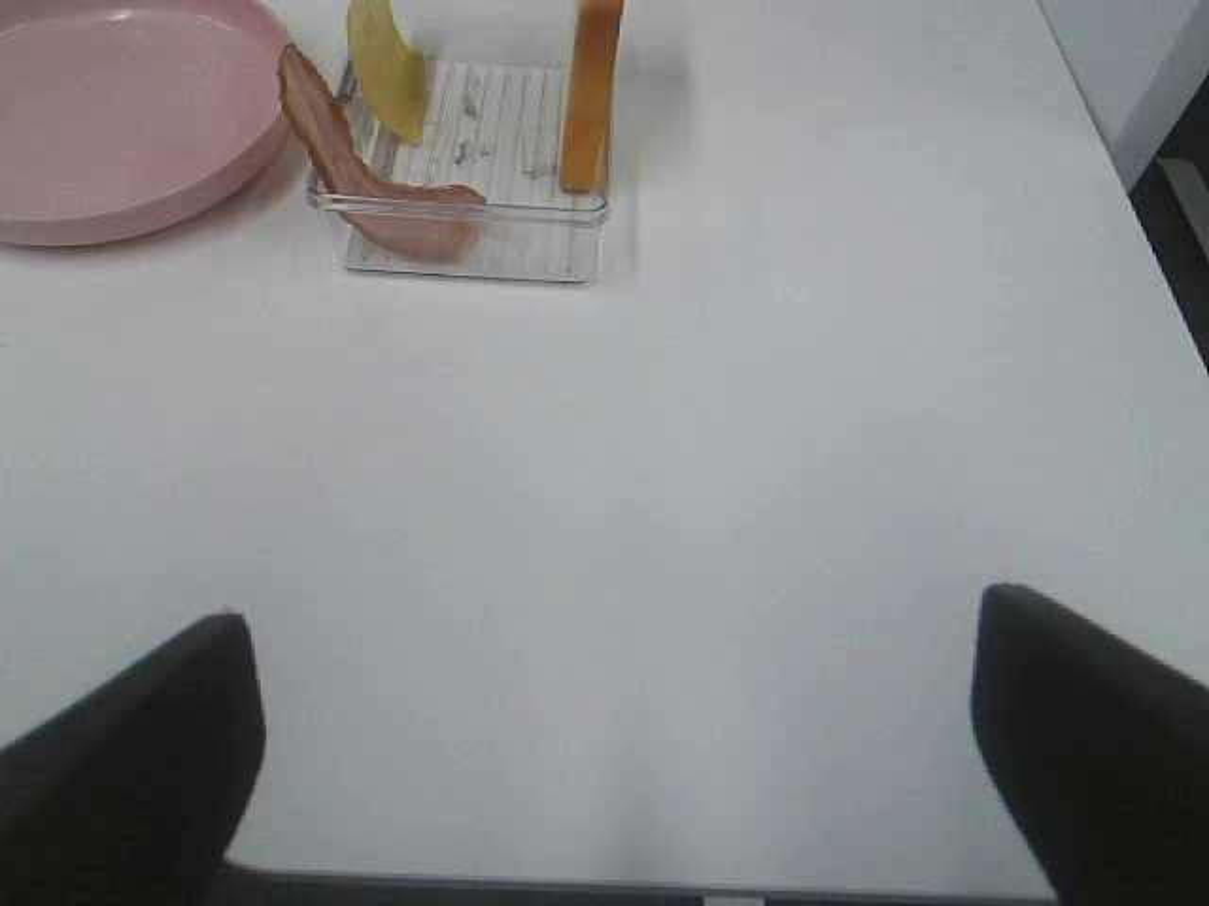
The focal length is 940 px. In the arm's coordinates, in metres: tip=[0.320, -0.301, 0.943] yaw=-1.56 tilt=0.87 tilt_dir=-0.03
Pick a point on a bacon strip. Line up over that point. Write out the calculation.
Bacon strip: at (312, 112)
Going straight down, the gripper lands at: (554, 834)
Gap right in the image ≈ -0.111 m
Gap up in the image ≈ 0.283 m
Image right, in the arm's axes = (cos(yaw), sin(yaw)) = (cos(-1.56), sin(-1.56)) = (0.011, -1.000)
Image up, in the arm's axes = (-sin(yaw), cos(yaw)) = (1.000, 0.011)
Move = gap right × image right + gap up × image up = -0.111 × (0.011, -1.000) + 0.283 × (1.000, 0.011) = (0.282, 0.114) m
Goal = tip + move = (0.320, -0.301) + (0.282, 0.114) = (0.602, -0.187) m
Distance to move = √(0.282² + 0.114²) = 0.304 m
Lined up to begin with (within 0.02 m)? 0.304 ≥ 0.02, so no
